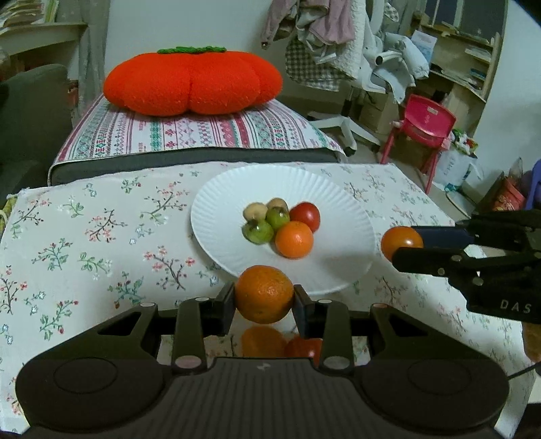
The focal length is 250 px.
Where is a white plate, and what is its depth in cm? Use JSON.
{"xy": [340, 256], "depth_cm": 27.1}
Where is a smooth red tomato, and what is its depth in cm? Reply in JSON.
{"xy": [305, 212], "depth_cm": 29.2}
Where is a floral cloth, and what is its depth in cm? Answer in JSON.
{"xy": [89, 249], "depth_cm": 23.7}
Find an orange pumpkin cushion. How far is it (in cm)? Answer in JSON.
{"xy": [181, 79], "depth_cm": 33.2}
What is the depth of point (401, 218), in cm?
40.1
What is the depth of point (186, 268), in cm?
25.2
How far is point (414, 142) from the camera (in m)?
1.45
